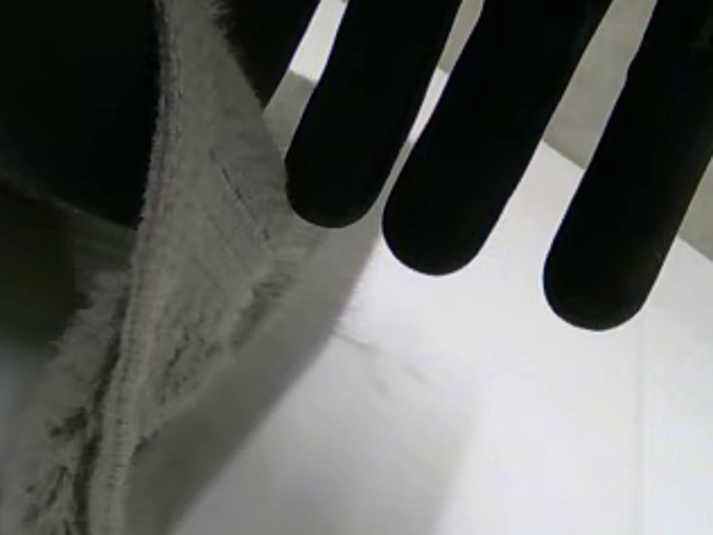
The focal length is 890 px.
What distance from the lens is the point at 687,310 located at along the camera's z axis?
1.636ft

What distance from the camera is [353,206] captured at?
13.7cm

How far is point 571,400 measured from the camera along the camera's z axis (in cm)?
34.0

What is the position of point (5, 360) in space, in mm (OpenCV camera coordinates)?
(-81, 21, 201)

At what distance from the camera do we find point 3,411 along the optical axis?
0.619 feet

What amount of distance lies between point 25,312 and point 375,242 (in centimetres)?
15.7

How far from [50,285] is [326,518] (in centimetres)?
9.3

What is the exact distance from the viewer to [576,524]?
0.28m

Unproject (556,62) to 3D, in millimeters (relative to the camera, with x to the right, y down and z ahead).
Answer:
(28, -29, 130)

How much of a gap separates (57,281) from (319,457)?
3.28 inches

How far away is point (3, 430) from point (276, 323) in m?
0.10

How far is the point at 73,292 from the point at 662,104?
0.531 ft

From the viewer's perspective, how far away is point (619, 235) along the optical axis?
0.398 ft

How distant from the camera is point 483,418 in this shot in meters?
0.29

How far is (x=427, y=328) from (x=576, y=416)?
6.6 centimetres

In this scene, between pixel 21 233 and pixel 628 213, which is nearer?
pixel 628 213

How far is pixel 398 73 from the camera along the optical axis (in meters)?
0.13

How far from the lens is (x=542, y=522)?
0.27m

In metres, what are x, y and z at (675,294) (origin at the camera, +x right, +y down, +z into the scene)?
(0.178, 0.015, 0.505)
